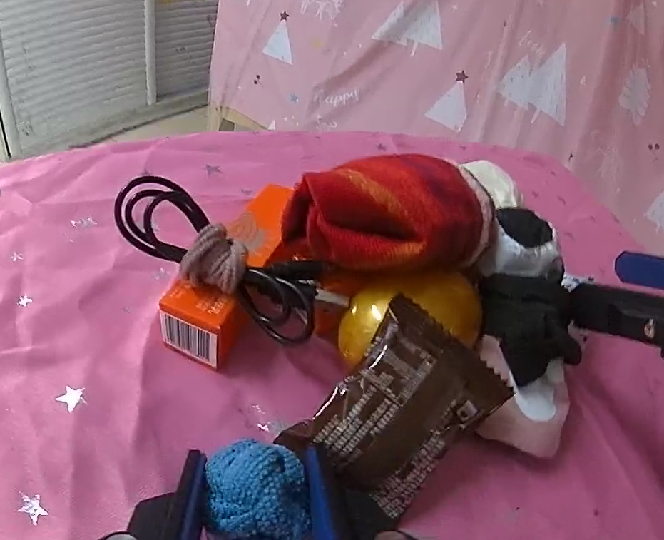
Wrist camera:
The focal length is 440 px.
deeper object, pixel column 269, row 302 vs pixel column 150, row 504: Pixel column 269, row 302.
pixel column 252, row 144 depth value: 28.2cm.
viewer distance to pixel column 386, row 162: 14.0cm.
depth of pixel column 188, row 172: 24.2cm.
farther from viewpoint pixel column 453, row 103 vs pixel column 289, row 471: Pixel column 453, row 103.
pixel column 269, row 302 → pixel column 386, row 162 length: 6.2cm.
